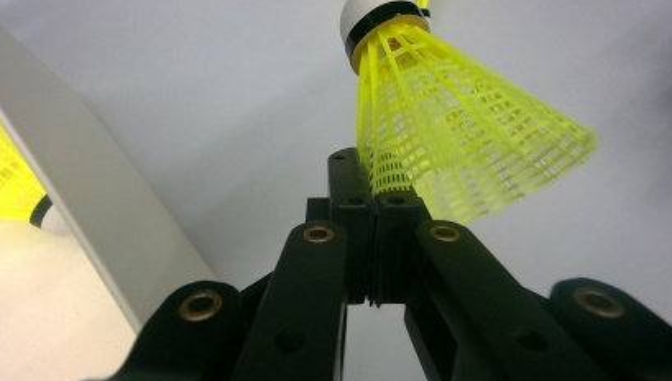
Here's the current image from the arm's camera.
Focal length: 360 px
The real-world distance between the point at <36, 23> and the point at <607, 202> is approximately 0.441 m.
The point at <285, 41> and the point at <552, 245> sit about 0.245 m from each other.
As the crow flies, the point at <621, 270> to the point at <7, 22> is 0.476 m.
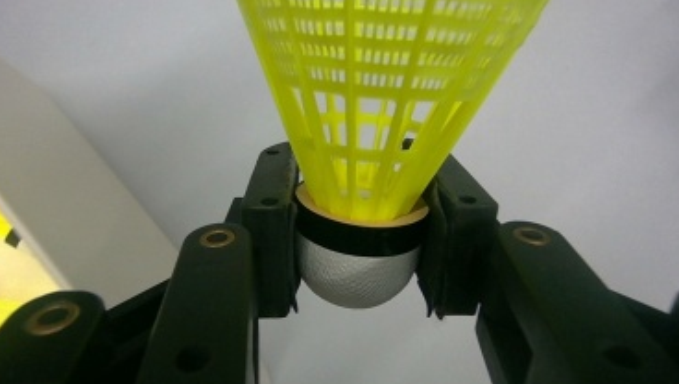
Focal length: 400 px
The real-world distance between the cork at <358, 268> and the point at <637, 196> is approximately 0.267 m.
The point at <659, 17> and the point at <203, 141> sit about 0.330 m from each other.
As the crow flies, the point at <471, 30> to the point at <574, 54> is 0.272 m.
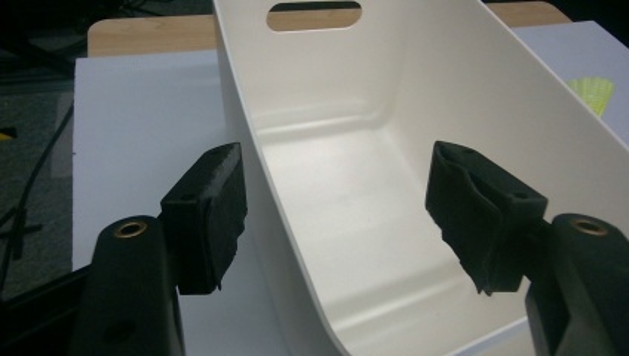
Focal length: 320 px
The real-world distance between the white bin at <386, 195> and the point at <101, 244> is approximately 0.256 m.
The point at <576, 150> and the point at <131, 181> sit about 0.317 m from each other.
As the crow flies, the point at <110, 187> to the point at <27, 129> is 1.090 m.
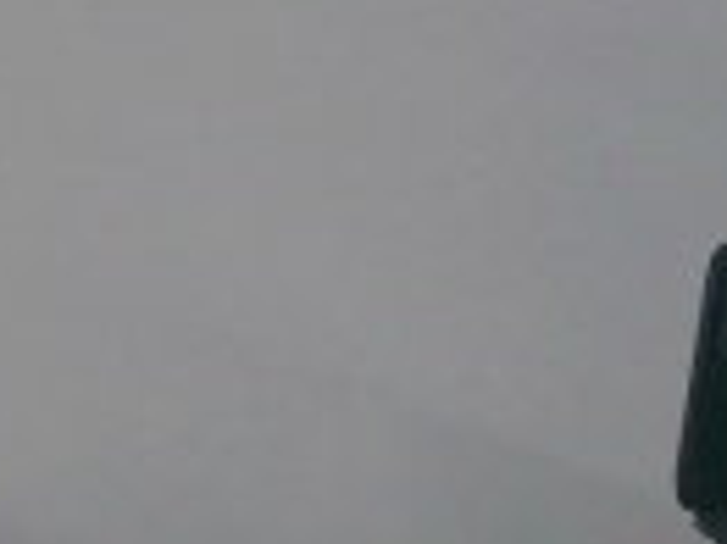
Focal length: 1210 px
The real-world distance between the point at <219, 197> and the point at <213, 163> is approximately 0.008 m.
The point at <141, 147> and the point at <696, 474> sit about 0.122 m from each other.
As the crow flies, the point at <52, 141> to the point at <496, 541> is 0.100 m.
